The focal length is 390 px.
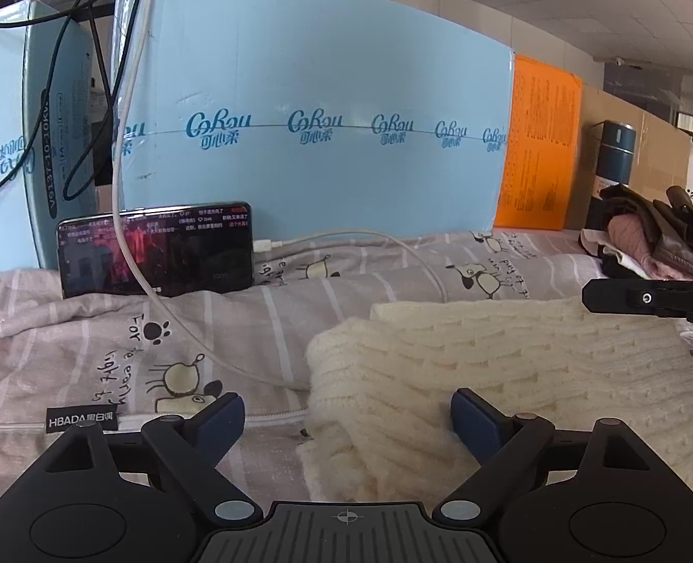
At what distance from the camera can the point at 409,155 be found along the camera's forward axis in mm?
383

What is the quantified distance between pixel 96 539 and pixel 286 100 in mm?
316

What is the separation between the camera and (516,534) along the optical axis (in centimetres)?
4.8

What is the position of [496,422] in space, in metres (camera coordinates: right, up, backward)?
(0.041, -0.038, -0.094)

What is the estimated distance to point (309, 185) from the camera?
335 mm

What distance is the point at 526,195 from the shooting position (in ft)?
1.851

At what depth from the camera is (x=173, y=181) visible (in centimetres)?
27.0

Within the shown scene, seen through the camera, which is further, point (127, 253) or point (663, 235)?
point (663, 235)

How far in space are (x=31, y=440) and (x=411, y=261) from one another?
0.329 meters

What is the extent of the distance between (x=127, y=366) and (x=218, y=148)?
177 mm

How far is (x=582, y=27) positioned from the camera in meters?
3.342

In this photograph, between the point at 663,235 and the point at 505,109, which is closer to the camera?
the point at 663,235

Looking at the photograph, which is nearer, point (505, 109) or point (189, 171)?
point (189, 171)

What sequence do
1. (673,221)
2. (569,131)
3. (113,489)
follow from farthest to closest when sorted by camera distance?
(569,131) > (673,221) > (113,489)

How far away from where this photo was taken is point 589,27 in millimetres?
3267

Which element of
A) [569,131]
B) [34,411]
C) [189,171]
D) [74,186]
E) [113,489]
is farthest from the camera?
[569,131]

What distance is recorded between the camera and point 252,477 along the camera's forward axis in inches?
5.62

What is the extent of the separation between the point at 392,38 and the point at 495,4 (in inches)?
189.54

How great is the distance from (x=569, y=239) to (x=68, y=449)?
65.1 cm

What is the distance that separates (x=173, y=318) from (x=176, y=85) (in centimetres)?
17.2

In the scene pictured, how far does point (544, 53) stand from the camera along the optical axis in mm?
4131

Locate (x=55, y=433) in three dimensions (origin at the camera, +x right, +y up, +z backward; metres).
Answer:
(-0.146, -0.073, -0.141)

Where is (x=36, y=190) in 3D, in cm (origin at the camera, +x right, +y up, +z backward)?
(-25.0, 7.9, -23.0)
